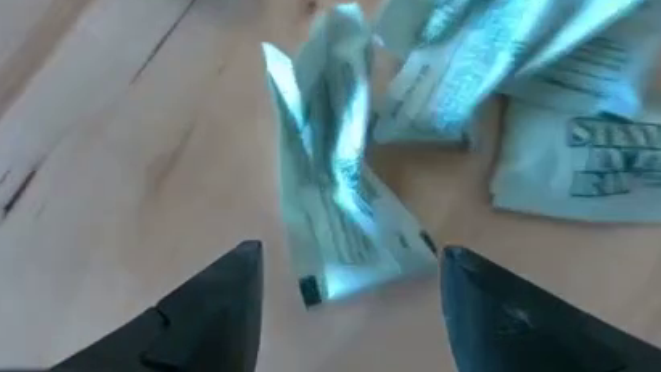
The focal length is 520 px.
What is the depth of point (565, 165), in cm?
11.5
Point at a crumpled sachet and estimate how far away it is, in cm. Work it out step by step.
Position in the image: (333, 177)
Endpoints: (301, 49), (371, 286)
Apparent size = √((371 - 301)² + (286 - 49)²) = 247 px
Actual size ≈ 5.3 cm
Distance = focal length × actual size / apparent size = 520 × 5.3 / 247 = 11.2 cm
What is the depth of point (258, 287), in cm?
9.5
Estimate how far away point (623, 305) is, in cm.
12.6
